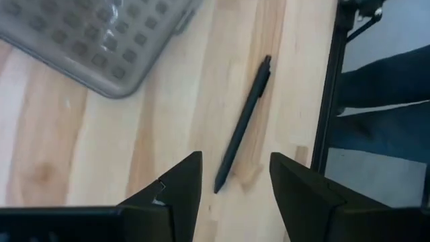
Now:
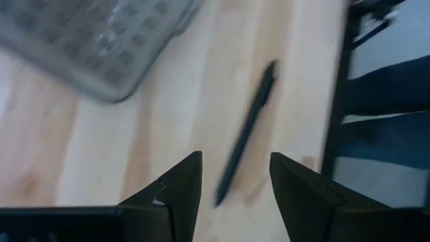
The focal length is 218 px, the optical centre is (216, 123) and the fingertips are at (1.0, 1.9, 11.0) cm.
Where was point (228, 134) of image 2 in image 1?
[226, 126]
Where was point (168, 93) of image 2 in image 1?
[170, 88]
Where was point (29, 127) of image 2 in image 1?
[44, 120]
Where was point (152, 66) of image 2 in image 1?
[155, 64]
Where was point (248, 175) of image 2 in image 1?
[245, 164]
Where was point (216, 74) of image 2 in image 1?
[213, 70]
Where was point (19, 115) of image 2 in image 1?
[34, 110]
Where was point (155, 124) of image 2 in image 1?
[158, 117]
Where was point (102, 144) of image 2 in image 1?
[110, 136]
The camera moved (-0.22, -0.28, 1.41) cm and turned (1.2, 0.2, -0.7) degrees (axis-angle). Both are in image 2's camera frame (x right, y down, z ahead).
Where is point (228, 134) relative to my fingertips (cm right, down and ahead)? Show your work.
Match in image 1: (226, 126)
Lens distortion: small
Corrected for the turn = (226, 126) rotated by (-1.2, -0.2, 0.7) degrees = (225, 131)
Shift in x = 225 - 228 = -3 px, too small to triangulate
Depth ~ 20.2 cm
Right of the camera = (x - centre x) * depth / focal length = (228 - 216) * 20.2 / 218 = 1.1 cm
Down from the camera = (y - centre y) * depth / focal length = (134 - 123) * 20.2 / 218 = 1.0 cm
From the fingertips = (right, down, depth) - fingertips = (1.1, 1.0, 20.2) - (1.0, 1.9, 11.0) = (0.1, -0.9, 9.2) cm
If I closed now, would that point be between the fingertips? no
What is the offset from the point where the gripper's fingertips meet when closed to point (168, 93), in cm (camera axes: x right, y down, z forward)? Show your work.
Match in image 1: (170, 88)
Lens distortion: small
Corrected for the turn = (170, 88) rotated by (-1.2, -0.2, 0.7) degrees = (170, 92)
Shift in x = 170 - 168 = 2 px, too small to triangulate
Depth ~ 18.6 cm
Right of the camera = (x - centre x) * depth / focal length = (168 - 216) * 18.6 / 218 = -4.1 cm
Down from the camera = (y - centre y) * depth / focal length = (93 - 123) * 18.6 / 218 = -2.6 cm
From the fingertips = (right, down, depth) - fingertips = (-4.1, -2.6, 18.6) - (1.0, 1.9, 11.0) = (-5.1, -4.5, 7.6) cm
If I closed now, would that point be between the fingertips? no
